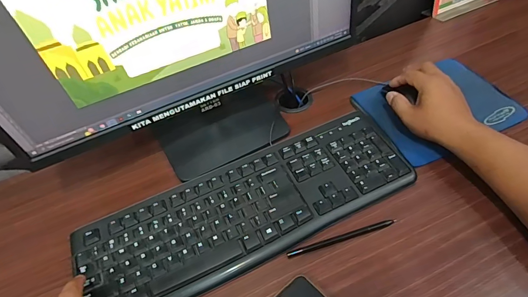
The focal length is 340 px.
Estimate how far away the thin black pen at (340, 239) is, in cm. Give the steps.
Edges: (287, 256), (395, 221)
True span across the line of sight ≈ 13.9 cm
Span in the image = √((395 − 287)² + (256 − 221)²) = 114 px
Distance = focal length × true span ÷ span in the image = 340 × 13.9 ÷ 114 = 41.5 cm
